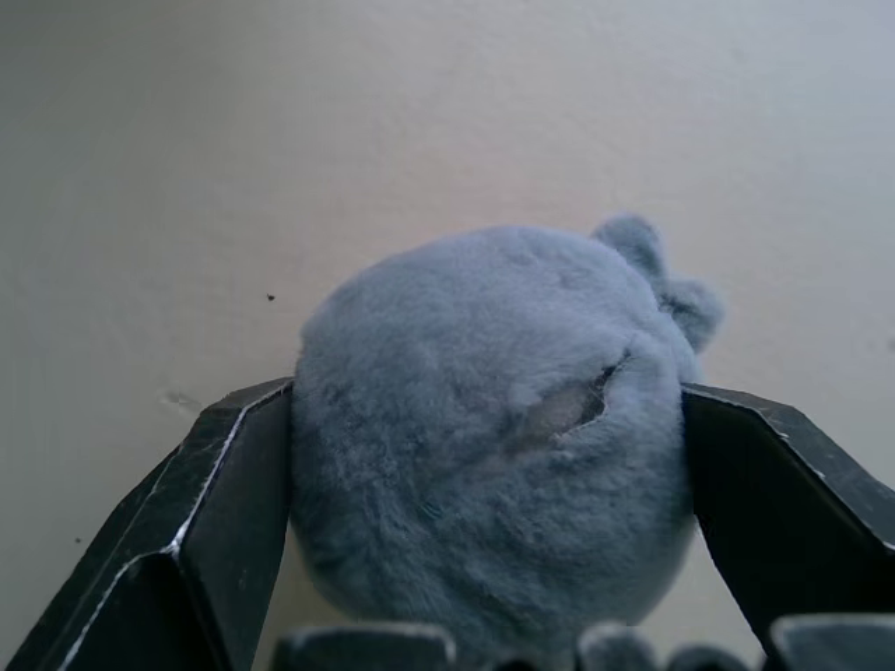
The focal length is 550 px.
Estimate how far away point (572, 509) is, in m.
0.076
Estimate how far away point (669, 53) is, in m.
0.165
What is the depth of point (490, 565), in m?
0.074
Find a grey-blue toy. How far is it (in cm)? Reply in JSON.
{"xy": [490, 435], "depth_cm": 7.8}
